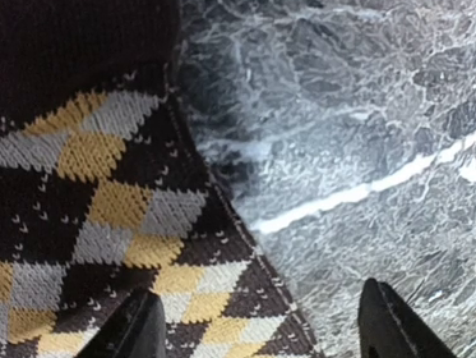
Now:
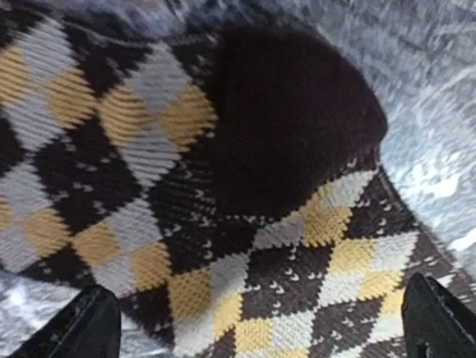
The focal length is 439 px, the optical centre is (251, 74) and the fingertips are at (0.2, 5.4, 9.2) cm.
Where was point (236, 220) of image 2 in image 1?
out of view
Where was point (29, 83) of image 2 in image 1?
out of view
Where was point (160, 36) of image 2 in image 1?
out of view
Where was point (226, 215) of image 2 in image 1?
out of view
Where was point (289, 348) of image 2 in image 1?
[30, 306]
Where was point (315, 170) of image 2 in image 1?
[80, 72]
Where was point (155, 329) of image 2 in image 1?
out of view
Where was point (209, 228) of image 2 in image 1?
out of view
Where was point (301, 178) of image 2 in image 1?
[61, 78]
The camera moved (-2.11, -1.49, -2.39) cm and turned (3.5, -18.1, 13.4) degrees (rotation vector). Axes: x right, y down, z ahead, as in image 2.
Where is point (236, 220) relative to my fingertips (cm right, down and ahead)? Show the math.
In image 1: out of view, so can't triangulate
Depth by eye ≈ 11.0 cm
Right of the camera = (x - centre x) * depth / focal length = (236 - 251) * 11.0 / 439 = -0.4 cm
Down from the camera = (y - centre y) * depth / focal length = (220 - 74) * 11.0 / 439 = 3.7 cm
From the fingertips = (right, down, depth) - fingertips = (-0.4, 3.7, 11.0) - (0.2, 5.4, 9.2) = (-0.6, -1.7, 1.8) cm
If I closed now, would that point be between the fingertips? no
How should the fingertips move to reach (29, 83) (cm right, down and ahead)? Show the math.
In image 1: out of view, so can't triangulate
Depth by eye ≈ 9.8 cm
Right of the camera ≈ -5.4 cm
Down from the camera ≈ 0.2 cm
From the fingertips = (right, down, depth) - fingertips = (-5.4, 0.2, 9.8) - (0.2, 5.4, 9.2) = (-5.6, -5.2, 0.6) cm
If I closed now, would that point be between the fingertips? no
